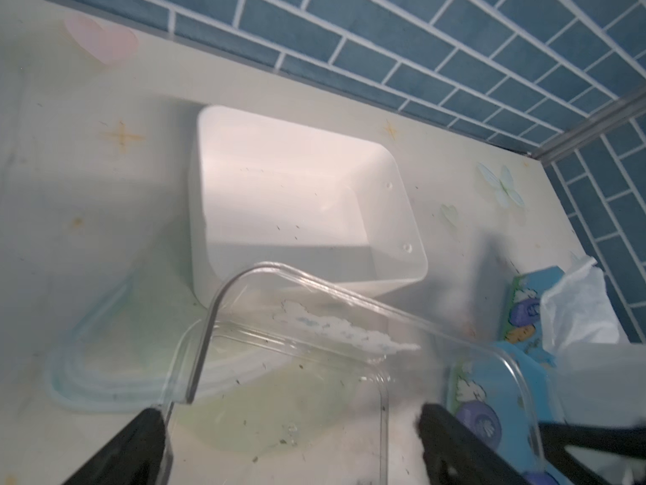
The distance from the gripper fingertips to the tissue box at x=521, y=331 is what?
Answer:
35.3 centimetres.
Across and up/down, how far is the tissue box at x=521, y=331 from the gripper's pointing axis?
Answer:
Right 26.5 centimetres / down 13.7 centimetres.
